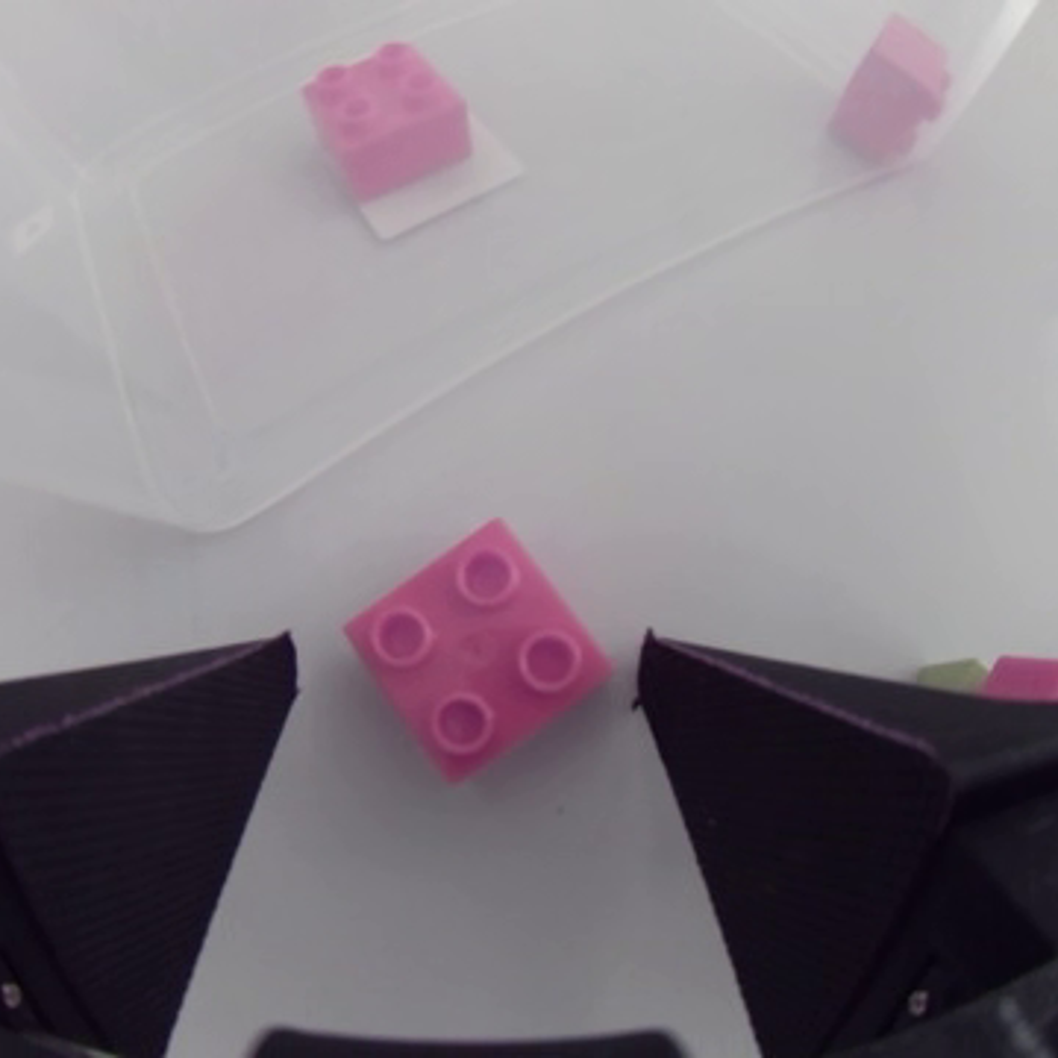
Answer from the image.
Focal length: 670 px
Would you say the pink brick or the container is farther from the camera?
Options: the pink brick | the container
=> the container
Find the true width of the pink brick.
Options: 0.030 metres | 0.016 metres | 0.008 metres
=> 0.030 metres
